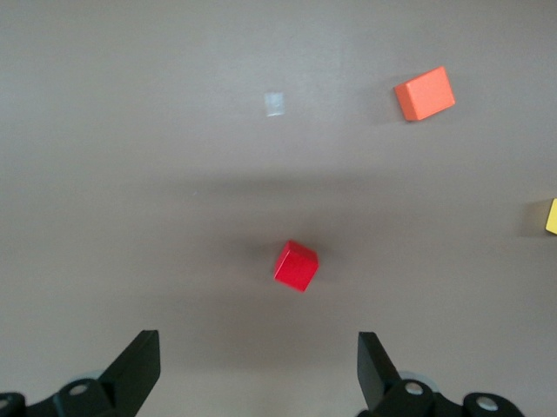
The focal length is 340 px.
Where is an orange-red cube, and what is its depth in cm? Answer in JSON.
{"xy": [424, 93], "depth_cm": 41.7}
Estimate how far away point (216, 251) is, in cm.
52.5
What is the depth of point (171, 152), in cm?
48.4
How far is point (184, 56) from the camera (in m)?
0.45
